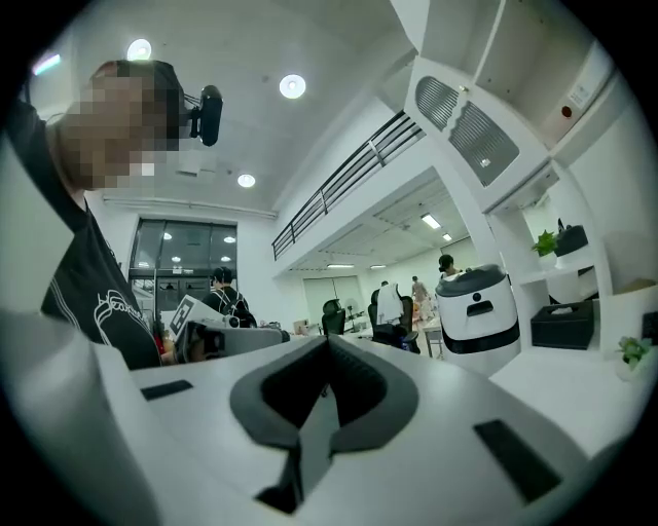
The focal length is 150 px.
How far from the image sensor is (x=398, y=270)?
613.0cm

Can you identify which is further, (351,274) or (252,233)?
(351,274)

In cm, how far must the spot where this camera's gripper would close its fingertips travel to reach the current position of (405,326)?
152.5

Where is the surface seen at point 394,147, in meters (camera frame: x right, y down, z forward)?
(1.066, -1.845, 2.104)

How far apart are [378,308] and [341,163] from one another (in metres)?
2.97

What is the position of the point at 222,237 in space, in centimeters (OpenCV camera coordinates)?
(-345.2, -70.1, 440.0)

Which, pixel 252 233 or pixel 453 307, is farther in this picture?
pixel 252 233

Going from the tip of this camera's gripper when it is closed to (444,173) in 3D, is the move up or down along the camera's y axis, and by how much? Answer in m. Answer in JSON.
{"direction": "up", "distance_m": 1.095}

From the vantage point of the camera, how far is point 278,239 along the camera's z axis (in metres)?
4.96

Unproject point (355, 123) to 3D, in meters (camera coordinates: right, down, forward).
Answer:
(0.581, -3.058, 2.793)

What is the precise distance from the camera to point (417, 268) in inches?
219.27

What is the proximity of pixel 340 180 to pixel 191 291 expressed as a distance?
4.85 m

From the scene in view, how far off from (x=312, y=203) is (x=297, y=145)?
63.23 inches

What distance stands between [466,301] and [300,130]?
4311mm

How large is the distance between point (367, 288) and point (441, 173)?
555.6cm

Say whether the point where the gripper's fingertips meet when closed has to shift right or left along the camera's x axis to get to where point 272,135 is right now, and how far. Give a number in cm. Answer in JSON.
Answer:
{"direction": "left", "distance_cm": 133.1}

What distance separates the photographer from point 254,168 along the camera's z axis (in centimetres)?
367.6

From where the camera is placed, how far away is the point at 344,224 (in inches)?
105.22

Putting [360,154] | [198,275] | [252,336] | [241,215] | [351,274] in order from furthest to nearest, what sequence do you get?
[351,274], [241,215], [198,275], [360,154], [252,336]

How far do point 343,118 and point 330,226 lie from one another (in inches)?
105.74

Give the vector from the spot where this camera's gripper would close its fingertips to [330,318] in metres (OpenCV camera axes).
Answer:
(0.021, 0.657, 1.664)

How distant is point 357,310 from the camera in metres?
6.36

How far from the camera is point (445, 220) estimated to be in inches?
139.97

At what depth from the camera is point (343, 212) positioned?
2684mm

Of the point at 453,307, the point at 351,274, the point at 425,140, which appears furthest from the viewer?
the point at 351,274

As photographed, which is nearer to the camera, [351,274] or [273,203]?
[273,203]

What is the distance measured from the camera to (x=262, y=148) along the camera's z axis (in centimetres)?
320.6
